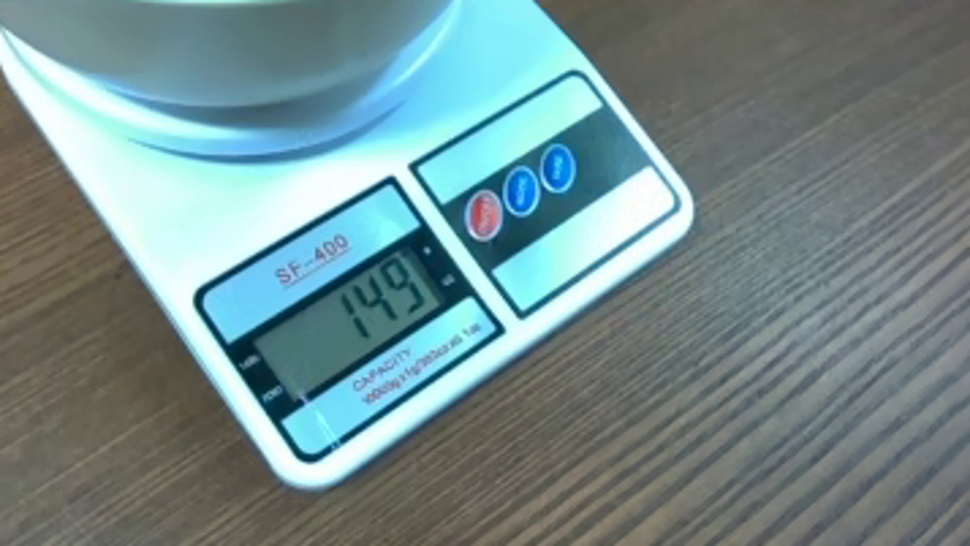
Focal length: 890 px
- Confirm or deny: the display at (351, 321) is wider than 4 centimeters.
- no
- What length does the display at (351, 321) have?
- 5.0 centimeters
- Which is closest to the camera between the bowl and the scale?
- the bowl
